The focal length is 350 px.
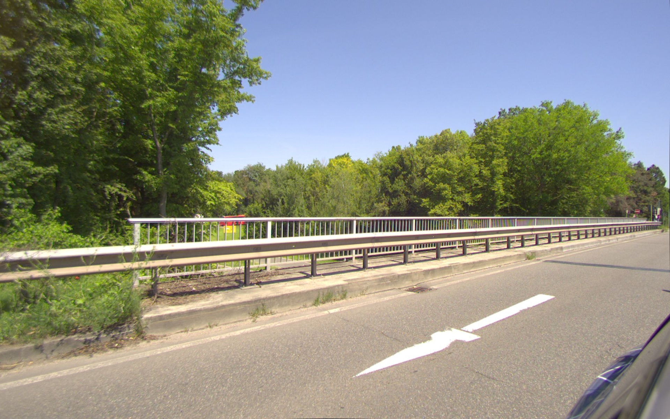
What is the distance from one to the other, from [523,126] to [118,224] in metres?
39.6

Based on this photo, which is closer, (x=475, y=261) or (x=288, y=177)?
(x=475, y=261)

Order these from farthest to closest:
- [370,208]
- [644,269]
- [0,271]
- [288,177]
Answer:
1. [288,177]
2. [370,208]
3. [644,269]
4. [0,271]

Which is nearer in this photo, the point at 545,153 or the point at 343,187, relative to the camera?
the point at 545,153

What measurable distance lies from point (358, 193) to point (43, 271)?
1698 inches

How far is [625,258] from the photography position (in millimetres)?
10857

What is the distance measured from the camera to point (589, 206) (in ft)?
131

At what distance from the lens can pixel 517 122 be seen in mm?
39223

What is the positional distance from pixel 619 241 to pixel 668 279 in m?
12.7

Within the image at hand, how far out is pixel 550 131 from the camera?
42.2 m

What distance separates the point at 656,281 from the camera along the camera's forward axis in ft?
23.9

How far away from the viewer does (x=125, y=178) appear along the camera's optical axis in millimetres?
15020

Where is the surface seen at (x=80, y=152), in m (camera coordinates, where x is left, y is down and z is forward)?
(8.00, -1.64, 11.08)

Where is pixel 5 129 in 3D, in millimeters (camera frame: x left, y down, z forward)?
(6971, -1581, 7432)

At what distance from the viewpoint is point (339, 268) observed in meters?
43.7

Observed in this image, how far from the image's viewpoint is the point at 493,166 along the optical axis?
39.5 meters

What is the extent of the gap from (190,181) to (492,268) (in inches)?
630

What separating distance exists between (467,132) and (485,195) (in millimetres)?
13357

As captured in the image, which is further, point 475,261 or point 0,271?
point 475,261

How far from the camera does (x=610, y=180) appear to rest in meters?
36.7

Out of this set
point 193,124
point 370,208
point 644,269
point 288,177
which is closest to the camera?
point 644,269

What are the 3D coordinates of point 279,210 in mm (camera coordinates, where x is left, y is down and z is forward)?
(9777, 807, 66785)

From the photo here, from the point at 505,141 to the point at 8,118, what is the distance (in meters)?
44.7
